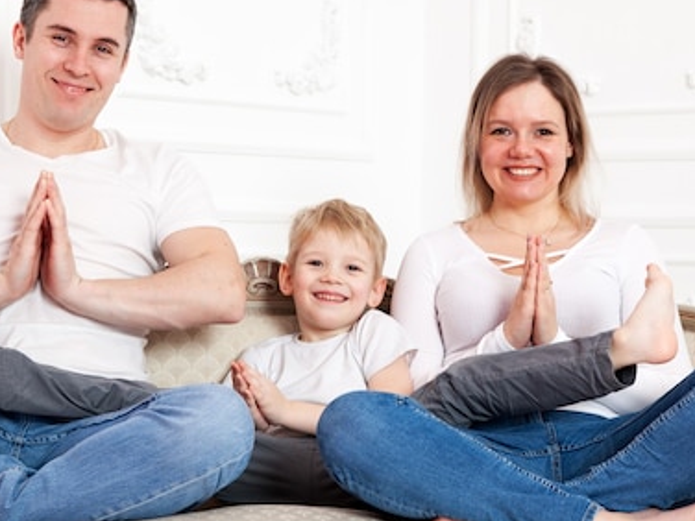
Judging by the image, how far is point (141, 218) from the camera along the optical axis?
7.50 ft

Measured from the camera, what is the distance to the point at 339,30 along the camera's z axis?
3131mm

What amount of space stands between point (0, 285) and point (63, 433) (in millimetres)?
296

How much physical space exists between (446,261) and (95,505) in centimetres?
84

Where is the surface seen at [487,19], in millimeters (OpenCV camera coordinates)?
(365, -631, 3156)

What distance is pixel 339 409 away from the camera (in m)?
1.93

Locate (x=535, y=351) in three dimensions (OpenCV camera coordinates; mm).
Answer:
(306, 149, 1971)

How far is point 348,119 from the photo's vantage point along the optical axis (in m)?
3.18

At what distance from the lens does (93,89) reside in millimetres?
2271

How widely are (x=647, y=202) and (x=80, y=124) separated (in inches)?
55.0

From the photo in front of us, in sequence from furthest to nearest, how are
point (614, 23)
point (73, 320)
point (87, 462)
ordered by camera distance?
point (614, 23) → point (73, 320) → point (87, 462)

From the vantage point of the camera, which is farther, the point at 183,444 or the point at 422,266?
the point at 422,266

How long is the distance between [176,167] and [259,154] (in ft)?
2.11

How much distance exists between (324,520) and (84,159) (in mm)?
879

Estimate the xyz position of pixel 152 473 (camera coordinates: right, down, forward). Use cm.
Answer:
(-30, 32, 183)

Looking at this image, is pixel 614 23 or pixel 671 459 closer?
pixel 671 459

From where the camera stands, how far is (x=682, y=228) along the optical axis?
2890 mm

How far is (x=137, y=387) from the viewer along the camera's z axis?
2106 millimetres

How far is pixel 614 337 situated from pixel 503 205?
537 millimetres

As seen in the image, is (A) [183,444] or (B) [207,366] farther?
(B) [207,366]

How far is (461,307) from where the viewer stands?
2250 mm

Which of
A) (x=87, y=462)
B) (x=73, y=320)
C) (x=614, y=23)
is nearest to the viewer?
(x=87, y=462)

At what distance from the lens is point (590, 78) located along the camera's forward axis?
9.87ft
